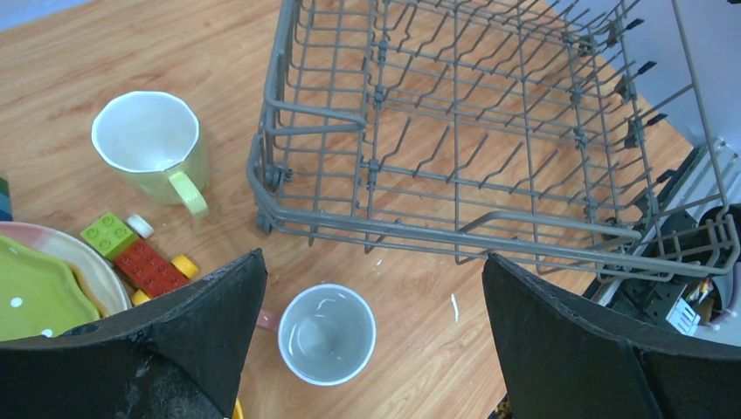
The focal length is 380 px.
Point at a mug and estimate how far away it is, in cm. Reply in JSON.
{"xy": [148, 144], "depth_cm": 37.9}
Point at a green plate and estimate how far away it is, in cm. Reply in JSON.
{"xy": [45, 305], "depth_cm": 29.8}
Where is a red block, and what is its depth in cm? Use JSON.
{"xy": [148, 268], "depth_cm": 36.4}
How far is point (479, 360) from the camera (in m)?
0.440
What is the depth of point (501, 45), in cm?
60.8
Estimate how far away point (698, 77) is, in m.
0.654
